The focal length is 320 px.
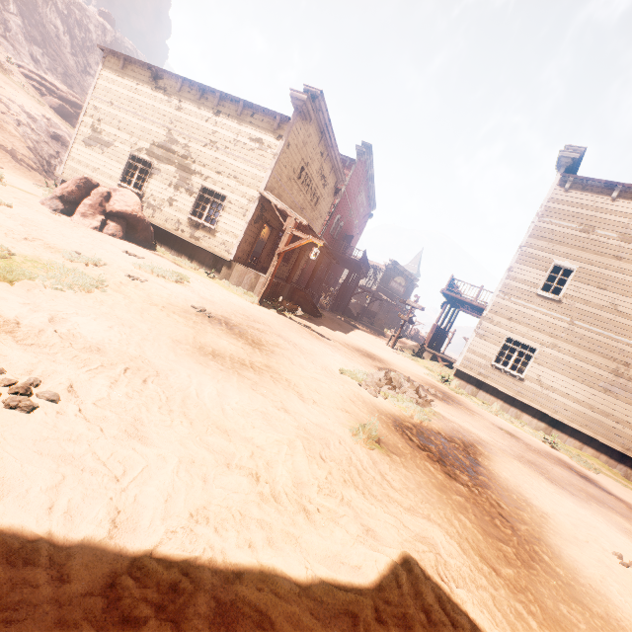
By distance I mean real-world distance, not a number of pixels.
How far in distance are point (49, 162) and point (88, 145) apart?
11.2 m

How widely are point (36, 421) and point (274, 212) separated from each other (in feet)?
46.0

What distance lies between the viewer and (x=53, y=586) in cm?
134

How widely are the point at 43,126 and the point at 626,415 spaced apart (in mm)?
39885

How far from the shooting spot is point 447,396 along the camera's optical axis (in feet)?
38.7

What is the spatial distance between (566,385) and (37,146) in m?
34.6

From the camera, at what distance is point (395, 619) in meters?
1.93

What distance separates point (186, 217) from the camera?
45.5 ft

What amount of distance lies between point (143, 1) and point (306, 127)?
97088mm

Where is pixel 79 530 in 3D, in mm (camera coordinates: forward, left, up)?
(1593, 1192, -1083)

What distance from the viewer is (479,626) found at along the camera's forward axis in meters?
2.16

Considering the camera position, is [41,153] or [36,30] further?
[36,30]

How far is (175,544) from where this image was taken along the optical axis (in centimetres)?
175

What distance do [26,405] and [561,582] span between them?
4.97m

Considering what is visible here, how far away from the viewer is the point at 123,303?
205 inches

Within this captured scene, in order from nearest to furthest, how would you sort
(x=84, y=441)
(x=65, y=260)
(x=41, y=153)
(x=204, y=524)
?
(x=204, y=524)
(x=84, y=441)
(x=65, y=260)
(x=41, y=153)

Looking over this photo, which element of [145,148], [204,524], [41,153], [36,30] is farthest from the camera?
[36,30]

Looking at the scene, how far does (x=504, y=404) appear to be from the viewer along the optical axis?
48.3 feet

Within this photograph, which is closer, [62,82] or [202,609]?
[202,609]

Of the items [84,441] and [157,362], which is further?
[157,362]

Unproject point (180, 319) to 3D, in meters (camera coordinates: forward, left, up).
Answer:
(5.80, 2.49, -0.06)

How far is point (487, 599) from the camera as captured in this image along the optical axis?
2430 mm

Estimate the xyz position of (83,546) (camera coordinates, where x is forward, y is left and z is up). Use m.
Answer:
(1.52, 1.12, -1.11)
